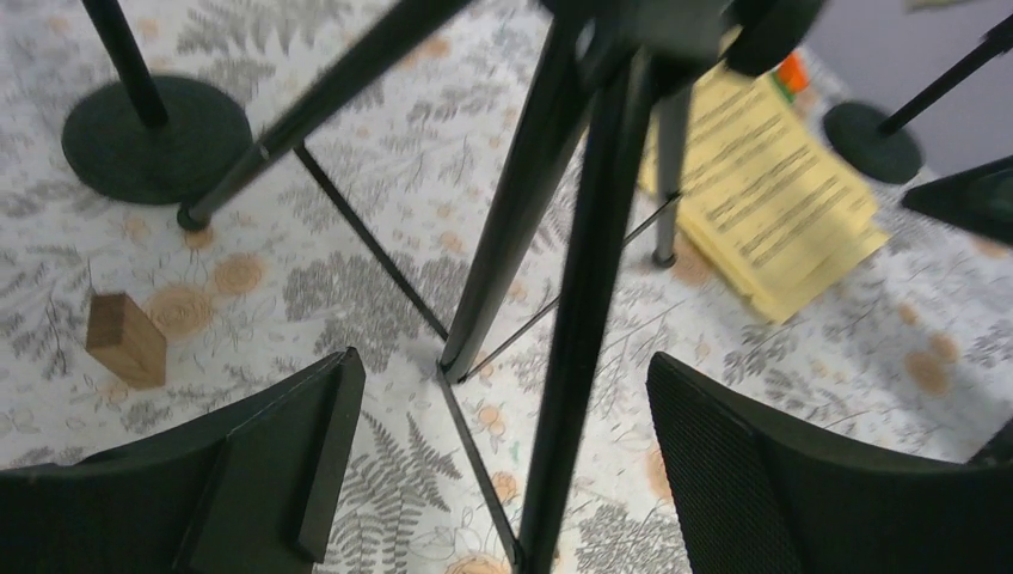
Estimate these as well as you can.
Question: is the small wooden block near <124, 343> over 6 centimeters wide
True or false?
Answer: false

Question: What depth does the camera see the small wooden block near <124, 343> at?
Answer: Measured from the camera, the small wooden block near <124, 343> is 24 centimeters away.

